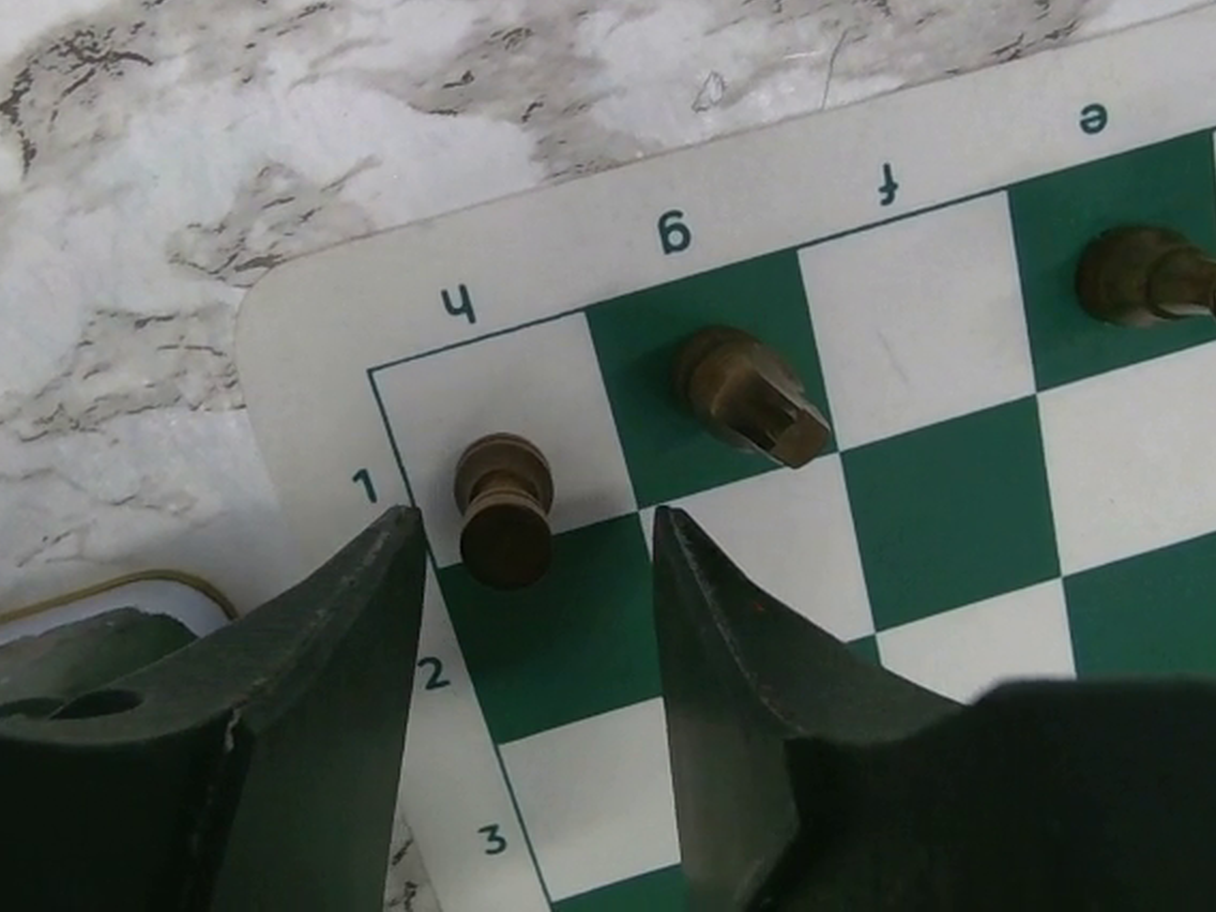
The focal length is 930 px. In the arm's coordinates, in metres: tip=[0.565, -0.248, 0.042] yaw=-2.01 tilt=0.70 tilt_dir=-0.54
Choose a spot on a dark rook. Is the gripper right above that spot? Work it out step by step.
Dark rook: pixel (502, 506)
Where the gripper would land: (537, 526)
Error right in the picture ≈ -0.006 m
Error up in the picture ≈ 0.007 m
Picture right, in the arm's axes = (cos(yaw), sin(yaw)) = (cos(-2.01), sin(-2.01)) = (-0.425, -0.905)
Picture up, in the arm's axes = (-sin(yaw), cos(yaw)) = (0.905, -0.425)
Move = error right * picture right + error up * picture up = -0.006 * (-0.425, -0.905) + 0.007 * (0.905, -0.425) = (0.009, 0.002) m
New position = tip + move = (0.565, -0.248) + (0.009, 0.002) = (0.574, -0.246) m
Length of the move = sqrt(0.009^2 + 0.002^2) = 0.009 m
Lined up (within 0.02 m)? 0.009 < 0.02, so yes
